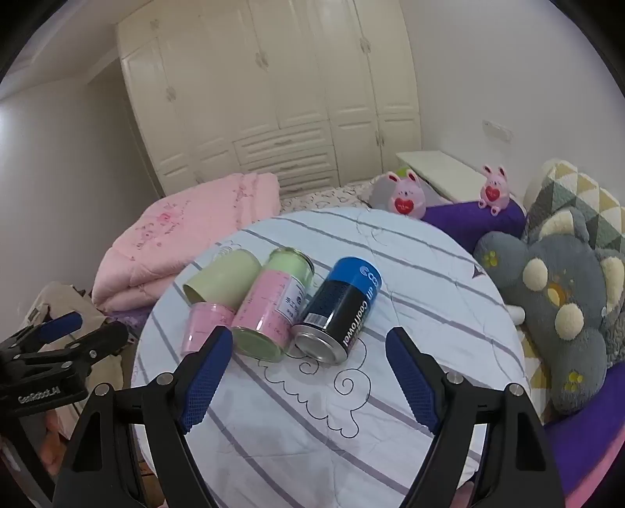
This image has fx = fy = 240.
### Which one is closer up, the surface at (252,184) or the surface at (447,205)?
The surface at (447,205)

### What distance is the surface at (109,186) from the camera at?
6.6 feet

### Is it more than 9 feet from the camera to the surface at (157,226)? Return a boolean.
False

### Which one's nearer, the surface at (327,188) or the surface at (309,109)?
The surface at (309,109)

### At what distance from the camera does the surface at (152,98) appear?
4.3 feet

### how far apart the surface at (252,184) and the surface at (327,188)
2.8 feet

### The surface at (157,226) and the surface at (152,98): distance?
4.4 feet

